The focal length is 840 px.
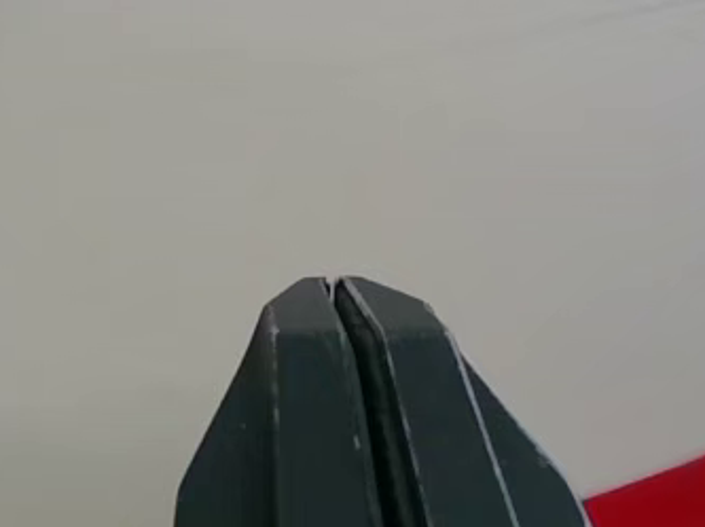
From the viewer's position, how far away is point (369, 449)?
66mm

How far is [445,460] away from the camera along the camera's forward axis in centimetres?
6.6

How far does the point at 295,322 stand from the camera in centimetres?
7.7

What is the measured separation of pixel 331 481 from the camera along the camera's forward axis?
6.2cm

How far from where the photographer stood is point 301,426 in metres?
0.07

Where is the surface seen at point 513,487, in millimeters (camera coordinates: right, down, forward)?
(12, 17, 66)

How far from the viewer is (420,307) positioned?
8.3 centimetres

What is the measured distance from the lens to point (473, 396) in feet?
0.24

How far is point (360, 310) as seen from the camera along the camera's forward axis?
0.08m

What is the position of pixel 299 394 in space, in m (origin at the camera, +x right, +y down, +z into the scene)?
(-0.004, 0.011, 0.069)

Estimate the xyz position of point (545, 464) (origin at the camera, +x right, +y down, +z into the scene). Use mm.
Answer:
(15, 16, 69)

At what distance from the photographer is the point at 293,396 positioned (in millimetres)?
68
